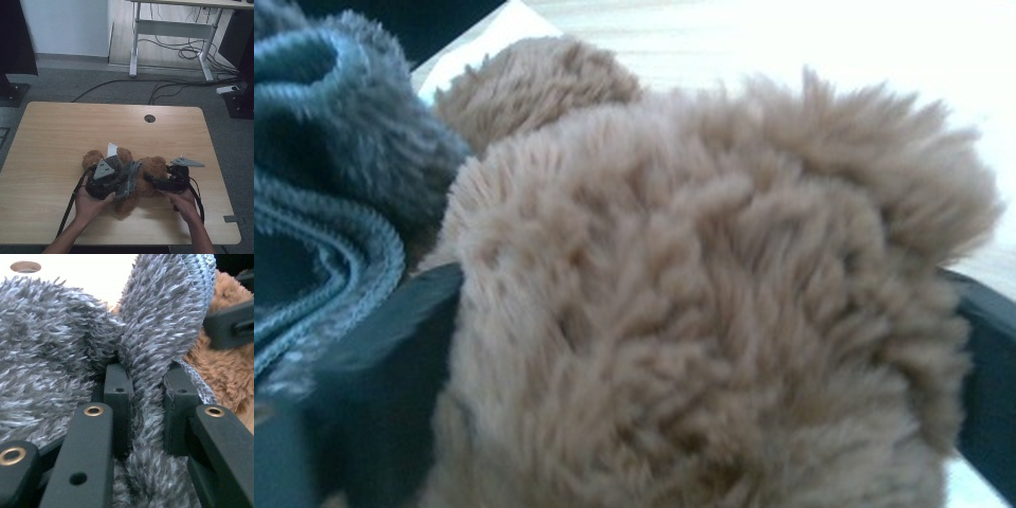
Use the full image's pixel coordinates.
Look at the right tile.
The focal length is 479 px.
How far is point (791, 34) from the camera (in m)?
0.309
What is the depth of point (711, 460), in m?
0.071
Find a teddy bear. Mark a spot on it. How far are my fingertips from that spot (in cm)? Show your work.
Where the fingertips would meet: pixel (682, 284), depth ≈ 11.2 cm
Teddy bear: pixel (695, 300), depth ≈ 7.5 cm
Forward = object depth − fingertip depth = 7.5 − 11.2 = -3.7 cm
Right of the fingertips ≈ -0.1 cm
Down from the fingertips ≈ 0.0 cm
Distance = √(forward² + right² + down²) = √((-3.7)² + (-0.1)² + 0.0²) = 3.7 cm
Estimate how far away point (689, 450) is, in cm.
7.1
